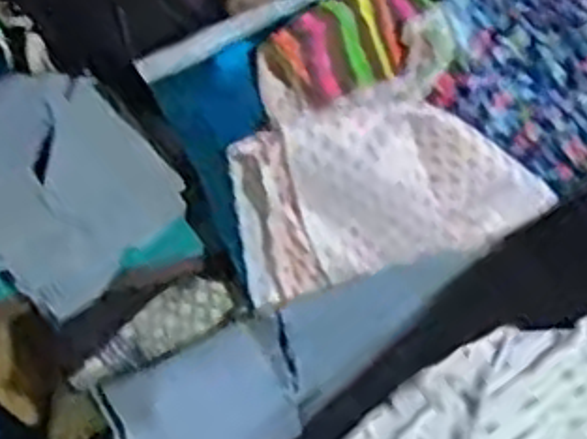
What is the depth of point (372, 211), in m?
0.775
